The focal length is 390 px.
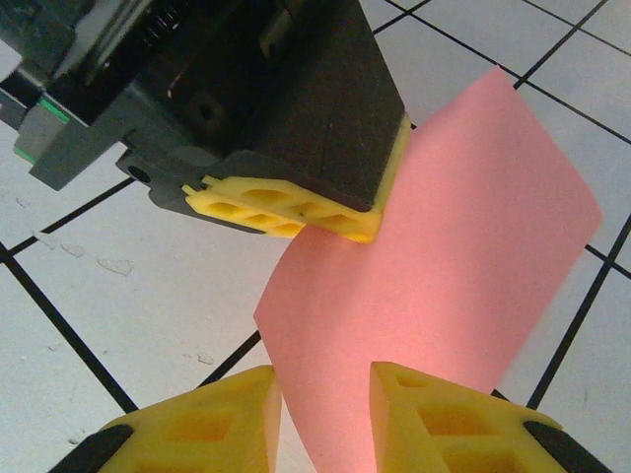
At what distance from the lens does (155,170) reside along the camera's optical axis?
0.090m

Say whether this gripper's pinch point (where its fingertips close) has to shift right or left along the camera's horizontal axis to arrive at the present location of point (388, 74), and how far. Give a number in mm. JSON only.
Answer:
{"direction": "right", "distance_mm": 18}

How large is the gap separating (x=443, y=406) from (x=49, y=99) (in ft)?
0.305

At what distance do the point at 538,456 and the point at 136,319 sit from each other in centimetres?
14.5

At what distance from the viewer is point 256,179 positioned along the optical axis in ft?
0.273

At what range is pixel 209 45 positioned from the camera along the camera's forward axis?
70mm

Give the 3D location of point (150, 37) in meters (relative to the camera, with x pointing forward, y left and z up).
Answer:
(0.069, 0.029, 0.036)

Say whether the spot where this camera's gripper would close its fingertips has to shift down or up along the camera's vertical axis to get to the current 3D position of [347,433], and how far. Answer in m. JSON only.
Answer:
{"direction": "down", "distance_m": 0.036}

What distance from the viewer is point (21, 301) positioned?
6.06 inches

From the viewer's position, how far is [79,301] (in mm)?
157

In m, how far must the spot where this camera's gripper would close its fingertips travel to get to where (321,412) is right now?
0.059

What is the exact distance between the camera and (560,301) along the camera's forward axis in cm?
18.2

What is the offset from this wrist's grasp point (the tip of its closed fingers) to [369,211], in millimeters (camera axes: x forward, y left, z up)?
(6, -12, 42)

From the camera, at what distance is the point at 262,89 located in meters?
0.081

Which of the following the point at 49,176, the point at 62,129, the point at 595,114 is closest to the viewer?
the point at 62,129

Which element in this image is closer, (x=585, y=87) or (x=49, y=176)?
(x=49, y=176)

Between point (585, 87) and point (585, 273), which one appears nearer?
point (585, 273)

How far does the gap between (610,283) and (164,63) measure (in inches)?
8.61

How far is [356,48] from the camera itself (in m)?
0.094

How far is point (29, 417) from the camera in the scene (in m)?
0.134

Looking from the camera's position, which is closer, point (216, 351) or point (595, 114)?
point (216, 351)

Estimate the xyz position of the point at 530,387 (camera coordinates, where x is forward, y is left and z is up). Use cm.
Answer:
(16.0, -8.9, -6.1)

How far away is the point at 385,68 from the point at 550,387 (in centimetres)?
14.5

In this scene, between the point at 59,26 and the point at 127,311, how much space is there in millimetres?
117

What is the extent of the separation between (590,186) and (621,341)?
9.2 cm

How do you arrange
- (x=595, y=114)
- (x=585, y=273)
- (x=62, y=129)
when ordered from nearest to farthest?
(x=62, y=129)
(x=585, y=273)
(x=595, y=114)

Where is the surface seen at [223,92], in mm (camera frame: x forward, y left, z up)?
(73, 17, 28)
